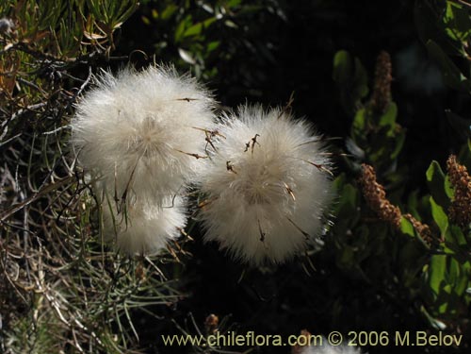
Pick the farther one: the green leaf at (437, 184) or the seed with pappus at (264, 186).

the green leaf

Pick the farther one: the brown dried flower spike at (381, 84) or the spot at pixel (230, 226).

the brown dried flower spike at (381, 84)

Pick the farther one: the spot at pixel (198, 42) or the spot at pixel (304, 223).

the spot at pixel (198, 42)

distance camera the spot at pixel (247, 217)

14 inches

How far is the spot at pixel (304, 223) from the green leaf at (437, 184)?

3 inches

